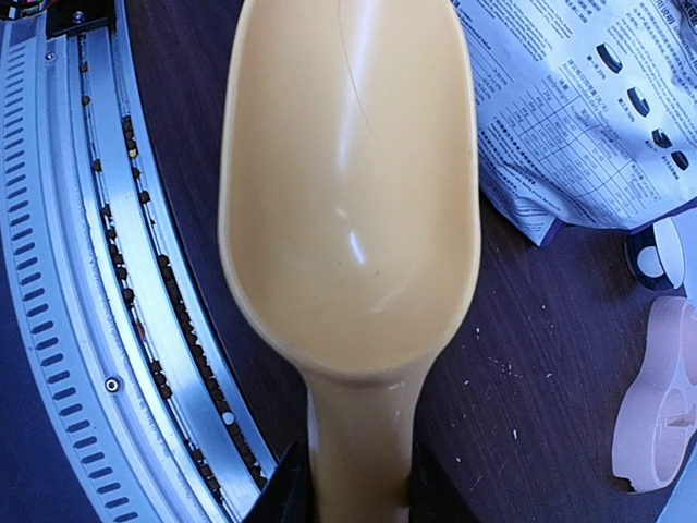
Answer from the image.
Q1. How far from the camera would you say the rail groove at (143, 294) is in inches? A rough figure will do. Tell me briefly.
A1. Roughly 8 inches.

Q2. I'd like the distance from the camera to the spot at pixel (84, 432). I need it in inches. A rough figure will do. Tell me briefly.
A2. Around 7 inches.

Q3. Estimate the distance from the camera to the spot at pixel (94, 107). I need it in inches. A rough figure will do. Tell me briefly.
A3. Its depth is about 9 inches.

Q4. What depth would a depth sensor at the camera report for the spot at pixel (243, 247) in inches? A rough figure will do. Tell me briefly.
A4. It's roughly 3 inches from the lens.

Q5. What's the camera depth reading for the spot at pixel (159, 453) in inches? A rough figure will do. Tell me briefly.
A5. About 7 inches from the camera.

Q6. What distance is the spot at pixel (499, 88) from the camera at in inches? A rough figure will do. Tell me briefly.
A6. The depth is 8 inches.

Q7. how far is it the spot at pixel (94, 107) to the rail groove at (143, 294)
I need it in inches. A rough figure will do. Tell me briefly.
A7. 6 inches

